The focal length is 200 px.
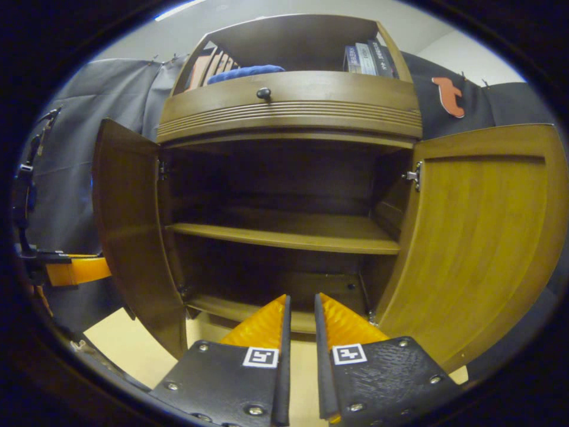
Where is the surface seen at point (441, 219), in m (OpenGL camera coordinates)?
(0.195, -0.007, -0.178)

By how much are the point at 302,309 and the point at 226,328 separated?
0.774 feet

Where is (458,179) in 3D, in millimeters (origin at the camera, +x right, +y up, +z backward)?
(193, 46, -144)

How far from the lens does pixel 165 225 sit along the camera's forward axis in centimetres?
41.2

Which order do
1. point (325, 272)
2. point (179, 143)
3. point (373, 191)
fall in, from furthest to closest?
point (325, 272), point (373, 191), point (179, 143)

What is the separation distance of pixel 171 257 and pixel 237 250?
364 millimetres

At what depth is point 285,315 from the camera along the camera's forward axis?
0.347ft

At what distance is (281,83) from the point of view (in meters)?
0.27

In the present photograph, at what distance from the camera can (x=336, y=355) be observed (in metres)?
0.06

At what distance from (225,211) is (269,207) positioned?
0.529ft

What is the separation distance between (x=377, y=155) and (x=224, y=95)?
0.47 meters

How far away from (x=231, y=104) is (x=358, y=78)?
0.798 feet

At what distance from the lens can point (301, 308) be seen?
50.0 centimetres

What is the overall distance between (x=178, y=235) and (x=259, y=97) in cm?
42.6

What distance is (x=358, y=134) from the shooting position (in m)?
0.27

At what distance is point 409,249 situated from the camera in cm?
25.6

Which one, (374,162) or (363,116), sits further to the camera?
(374,162)

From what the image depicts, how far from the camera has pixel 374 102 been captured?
242 mm

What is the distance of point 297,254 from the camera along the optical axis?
2.387 feet

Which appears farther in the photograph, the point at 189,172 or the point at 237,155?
the point at 237,155

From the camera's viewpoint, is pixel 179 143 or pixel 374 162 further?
pixel 374 162

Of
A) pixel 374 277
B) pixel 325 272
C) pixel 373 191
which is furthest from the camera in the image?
pixel 325 272

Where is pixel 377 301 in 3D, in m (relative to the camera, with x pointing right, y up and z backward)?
(0.228, -0.250, -0.387)
